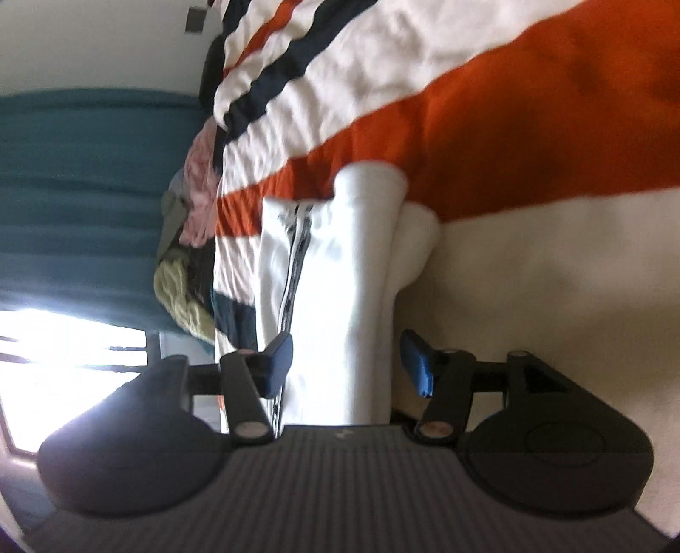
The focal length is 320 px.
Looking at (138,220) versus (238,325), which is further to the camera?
(138,220)

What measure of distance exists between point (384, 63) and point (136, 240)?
1.702m

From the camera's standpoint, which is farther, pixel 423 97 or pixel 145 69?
pixel 145 69

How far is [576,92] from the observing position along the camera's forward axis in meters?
0.082

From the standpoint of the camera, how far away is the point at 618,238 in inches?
2.96

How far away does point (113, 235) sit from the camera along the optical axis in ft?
4.487

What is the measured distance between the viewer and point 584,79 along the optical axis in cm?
7.7

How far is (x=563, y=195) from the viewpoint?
3.68 inches

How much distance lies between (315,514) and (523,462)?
3.7 cm

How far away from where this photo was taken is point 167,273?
52.87 inches

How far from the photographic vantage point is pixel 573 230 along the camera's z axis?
91 mm

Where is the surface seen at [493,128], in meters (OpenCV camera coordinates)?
(0.064, -0.061, 0.121)

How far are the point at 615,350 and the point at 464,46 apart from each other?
157 mm

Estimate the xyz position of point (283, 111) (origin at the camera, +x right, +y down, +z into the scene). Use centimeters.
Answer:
(-8.0, -19.1, 35.6)

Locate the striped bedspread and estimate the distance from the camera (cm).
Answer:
[510,115], 11.1 cm

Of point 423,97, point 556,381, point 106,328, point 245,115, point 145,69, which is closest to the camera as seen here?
point 556,381

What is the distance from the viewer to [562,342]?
0.312ft

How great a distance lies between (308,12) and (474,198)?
0.383 m
